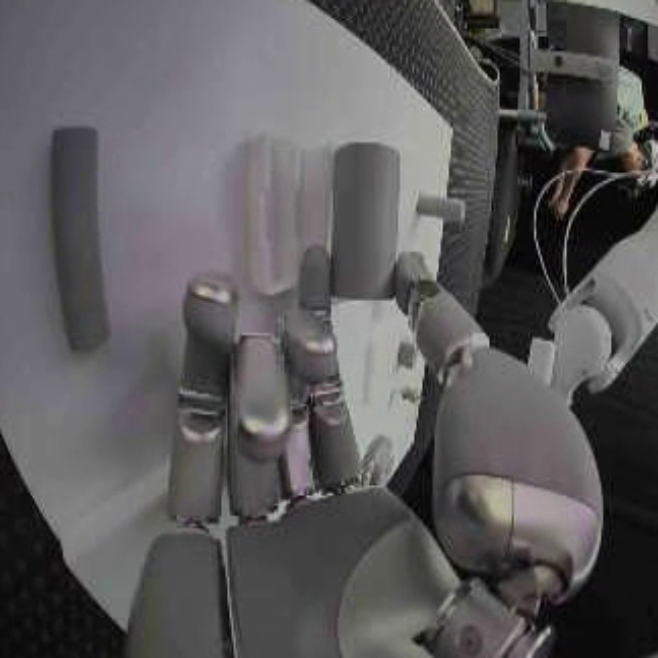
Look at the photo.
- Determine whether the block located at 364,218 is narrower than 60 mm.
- yes
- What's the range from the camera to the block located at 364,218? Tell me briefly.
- The depth is 126 mm.
